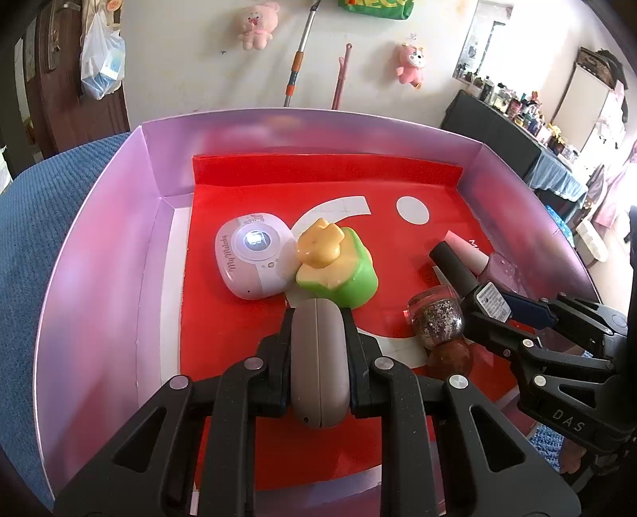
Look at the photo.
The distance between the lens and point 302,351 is 3 in.
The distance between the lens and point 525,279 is 7 in.
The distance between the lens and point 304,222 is 7 in.
